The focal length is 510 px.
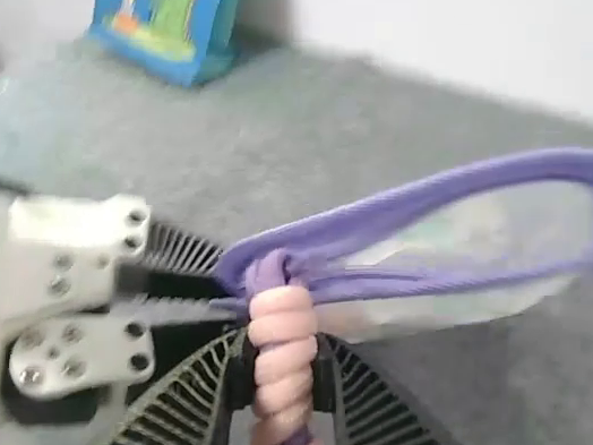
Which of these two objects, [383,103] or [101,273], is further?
[383,103]

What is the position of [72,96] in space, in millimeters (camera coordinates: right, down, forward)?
(-254, -142, 601)

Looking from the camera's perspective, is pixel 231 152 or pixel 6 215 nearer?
pixel 6 215

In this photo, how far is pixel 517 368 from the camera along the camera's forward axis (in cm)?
30.8

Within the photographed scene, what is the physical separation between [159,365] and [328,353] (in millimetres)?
70

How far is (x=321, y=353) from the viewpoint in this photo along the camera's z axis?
12.0 centimetres

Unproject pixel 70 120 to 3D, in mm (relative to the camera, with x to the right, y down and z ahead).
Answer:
(-240, -108, 562)

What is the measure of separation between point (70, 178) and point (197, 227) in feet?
0.488

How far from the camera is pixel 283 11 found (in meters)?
0.653

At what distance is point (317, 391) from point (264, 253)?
0.159ft

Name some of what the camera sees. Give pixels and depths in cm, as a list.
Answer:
- blue box [168,15]: 61.0 cm

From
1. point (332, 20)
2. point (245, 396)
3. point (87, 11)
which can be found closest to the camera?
point (245, 396)

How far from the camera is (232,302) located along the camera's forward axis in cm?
19.2

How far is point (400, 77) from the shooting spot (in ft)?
1.886

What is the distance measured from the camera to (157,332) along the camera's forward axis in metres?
0.168

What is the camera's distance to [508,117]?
50.5cm

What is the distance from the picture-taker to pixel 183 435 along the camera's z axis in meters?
0.090

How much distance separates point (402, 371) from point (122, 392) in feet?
0.662
